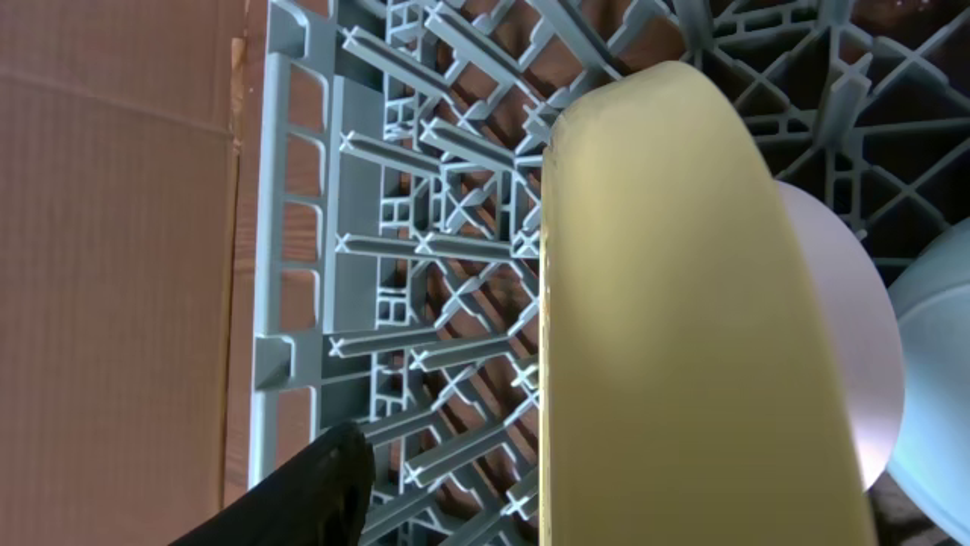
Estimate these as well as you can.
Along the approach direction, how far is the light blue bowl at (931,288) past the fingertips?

Roughly 5.3 cm

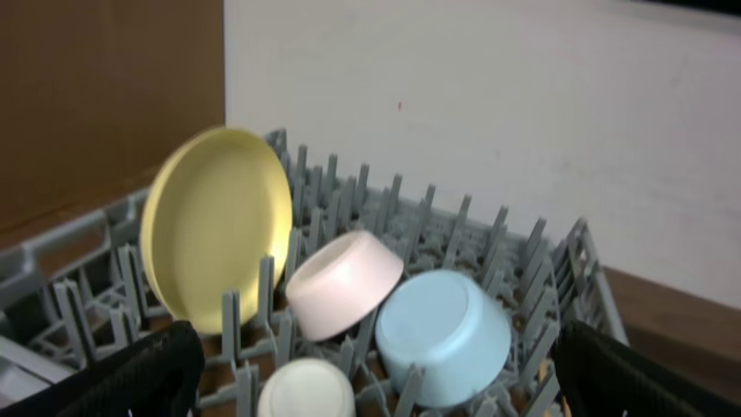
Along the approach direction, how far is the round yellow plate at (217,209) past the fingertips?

Roughly 24.0 cm

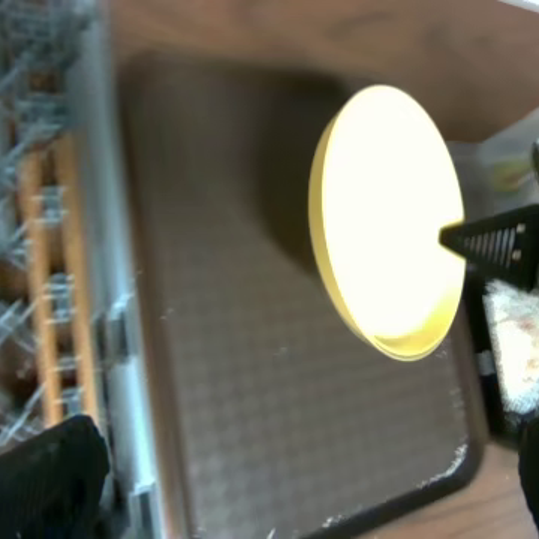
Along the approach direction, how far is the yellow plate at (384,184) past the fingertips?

Roughly 27.5 cm

